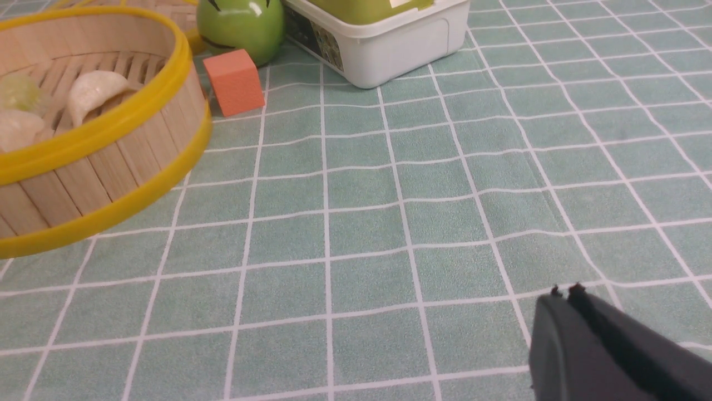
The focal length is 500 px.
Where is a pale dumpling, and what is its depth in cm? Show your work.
Pixel: (97, 85)
Endpoints: (67, 109), (116, 73)
Span in the image = sqrt((116 - 67)^2 + (109 - 73)^2) = 61 px
Actual span ≈ 4.3 cm
Distance = focal length * actual span / span in the image = 500 * 4.3 / 61 = 35.2 cm
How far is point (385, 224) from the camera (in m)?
0.30
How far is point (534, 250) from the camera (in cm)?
27.9
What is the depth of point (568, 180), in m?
0.32
